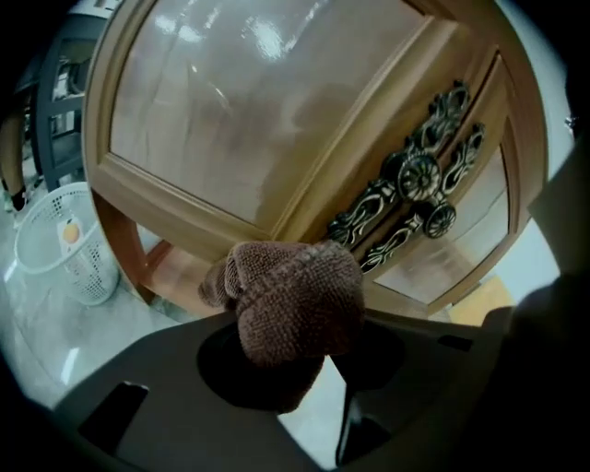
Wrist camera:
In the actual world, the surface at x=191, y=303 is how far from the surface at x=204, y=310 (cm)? 3.3 centimetres
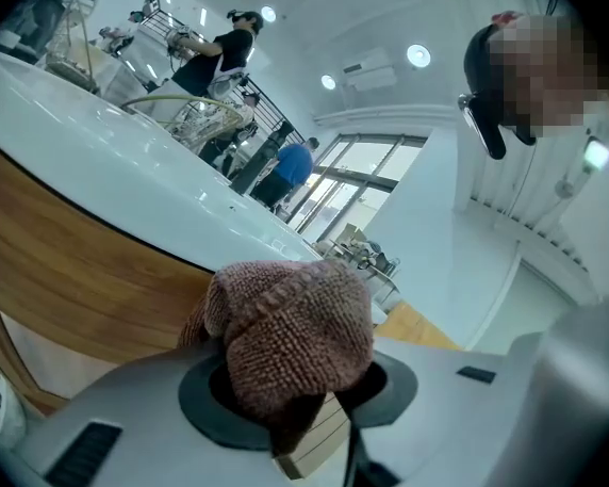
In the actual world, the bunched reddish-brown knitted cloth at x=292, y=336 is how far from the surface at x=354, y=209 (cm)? 389.5 centimetres
